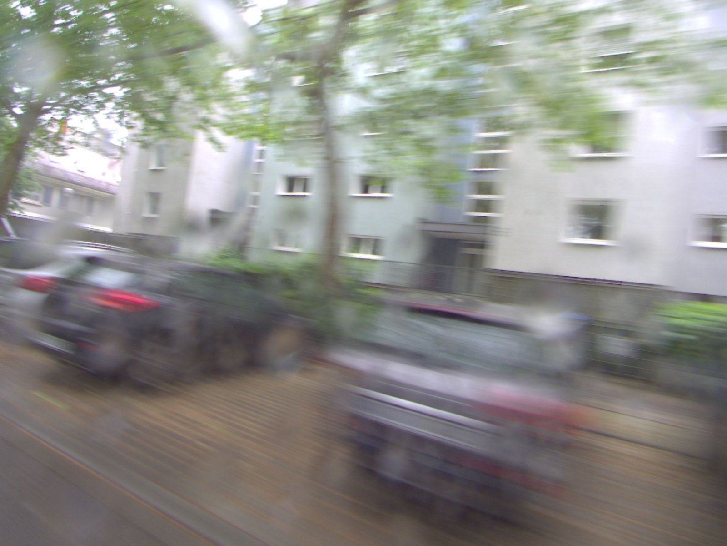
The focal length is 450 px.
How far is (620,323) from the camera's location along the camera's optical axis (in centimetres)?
1237

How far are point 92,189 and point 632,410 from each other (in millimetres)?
41105

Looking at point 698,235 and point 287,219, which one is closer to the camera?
point 698,235

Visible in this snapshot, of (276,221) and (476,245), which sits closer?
(476,245)

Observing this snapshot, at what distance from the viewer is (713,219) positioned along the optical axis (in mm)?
14583

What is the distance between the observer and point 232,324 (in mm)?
5940

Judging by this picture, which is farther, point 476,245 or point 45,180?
point 45,180

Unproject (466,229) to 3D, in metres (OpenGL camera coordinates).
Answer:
(4.18, 1.68, -18.20)

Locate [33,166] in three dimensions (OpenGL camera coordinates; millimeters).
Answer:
(-24881, 7675, -33930)

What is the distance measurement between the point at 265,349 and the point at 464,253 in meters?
15.2

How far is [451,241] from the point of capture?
20.5m

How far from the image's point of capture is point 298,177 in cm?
2317

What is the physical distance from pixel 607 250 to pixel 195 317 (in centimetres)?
1314

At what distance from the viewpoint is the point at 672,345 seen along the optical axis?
10.0 metres

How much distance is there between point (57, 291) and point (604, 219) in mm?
15104

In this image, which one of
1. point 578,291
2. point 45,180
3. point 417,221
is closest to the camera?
point 578,291

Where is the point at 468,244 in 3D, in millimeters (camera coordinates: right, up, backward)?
(4881, 1298, -20983)

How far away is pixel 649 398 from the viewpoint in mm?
9118

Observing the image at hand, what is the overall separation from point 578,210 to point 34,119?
21347mm

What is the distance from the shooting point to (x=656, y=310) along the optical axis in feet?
37.9

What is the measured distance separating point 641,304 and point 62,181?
39864mm

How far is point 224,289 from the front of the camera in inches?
234

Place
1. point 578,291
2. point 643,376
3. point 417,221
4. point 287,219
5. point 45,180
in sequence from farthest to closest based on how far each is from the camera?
point 45,180, point 287,219, point 417,221, point 578,291, point 643,376
